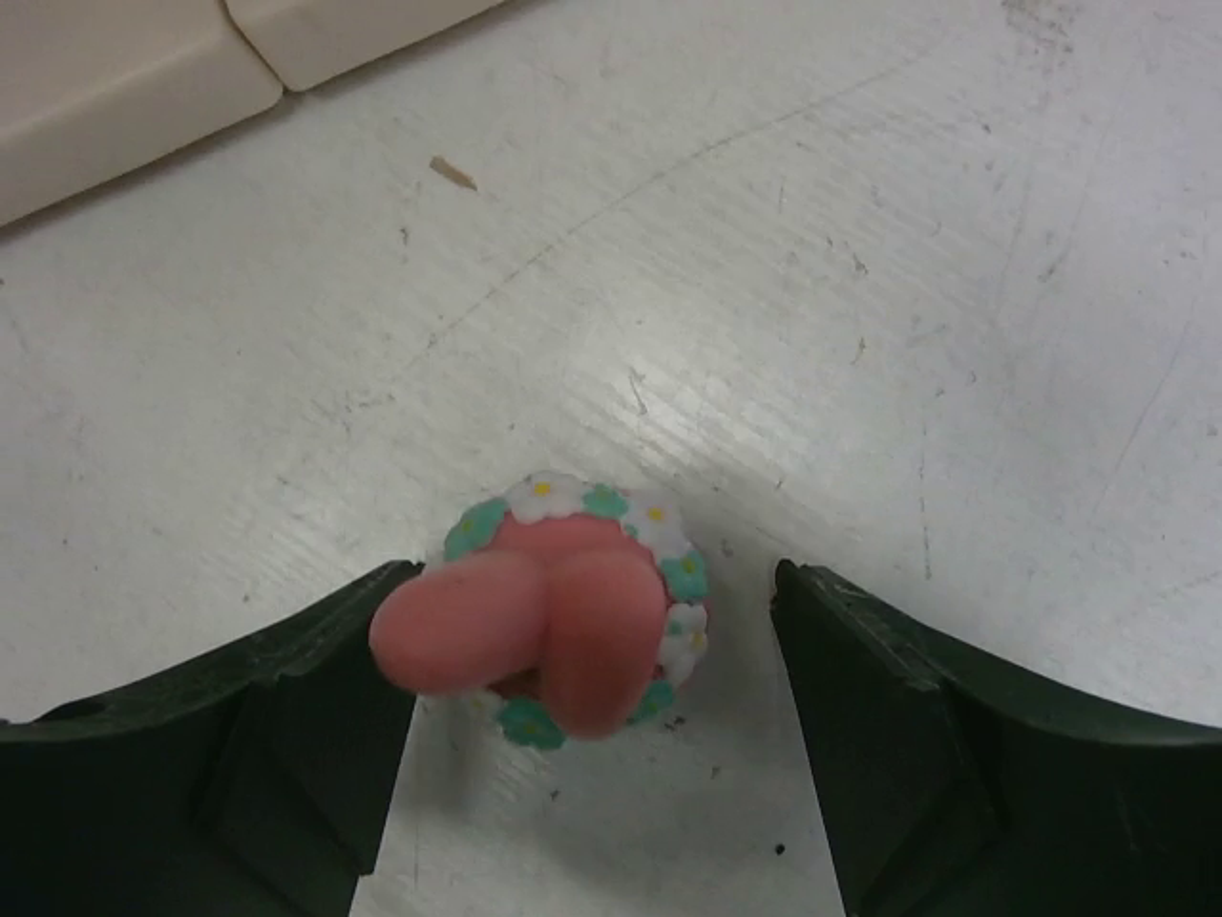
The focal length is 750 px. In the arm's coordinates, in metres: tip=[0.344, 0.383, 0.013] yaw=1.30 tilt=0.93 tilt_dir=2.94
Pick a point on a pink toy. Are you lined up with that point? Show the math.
Pink toy: at (562, 616)
Spot straight below the gripper: (592, 550)
Error right in the picture ≈ 0.002 m
Error up in the picture ≈ -0.004 m
Picture right, in the arm's axes = (cos(yaw), sin(yaw)) = (cos(1.30), sin(1.30)) = (0.267, 0.964)
Picture up, in the arm's axes = (-sin(yaw), cos(yaw)) = (-0.964, 0.267)
Move = error right × picture right + error up × picture up = 0.002 × (0.267, 0.964) + (-0.004) × (-0.964, 0.267) = (0.004, 0.001) m
Goal = tip + move = (0.344, 0.383) + (0.004, 0.001) = (0.348, 0.384) m
Distance to move = √(0.004² + 0.001²) = 0.004 m
Lined up (within 0.02 m)? 0.004 < 0.02, so yes
